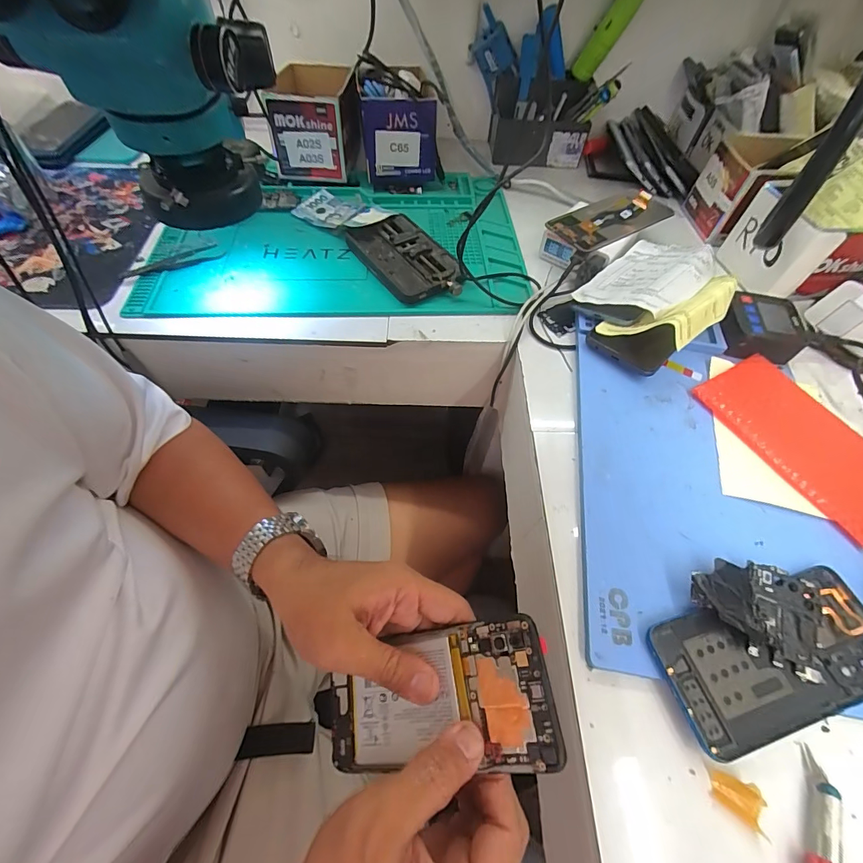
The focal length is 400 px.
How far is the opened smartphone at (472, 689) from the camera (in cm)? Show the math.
Edge pixels: (328, 692), (553, 692)
True size parallel to the image plane ≈ 13.8 cm
Size in the image = 553 - 328 = 225 px
Depth = focal length * true size / size in the image = 400 * 13.8 / 225 = 24.5 cm
